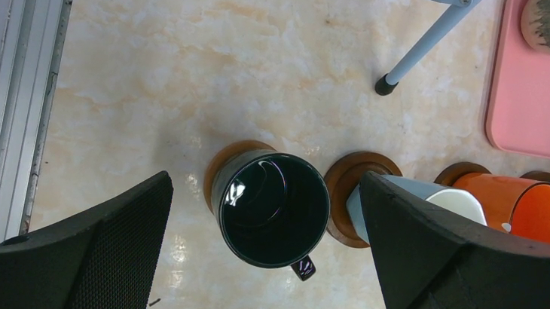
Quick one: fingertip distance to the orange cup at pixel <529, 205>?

367 mm.

